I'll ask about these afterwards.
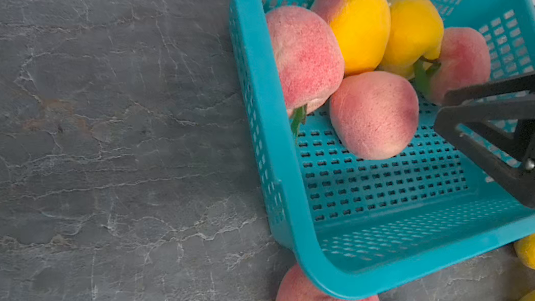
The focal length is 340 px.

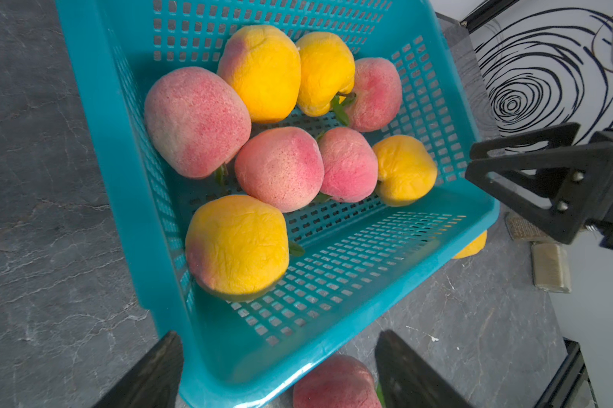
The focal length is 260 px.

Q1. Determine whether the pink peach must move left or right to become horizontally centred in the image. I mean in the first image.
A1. left

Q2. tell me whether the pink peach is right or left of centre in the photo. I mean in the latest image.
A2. left

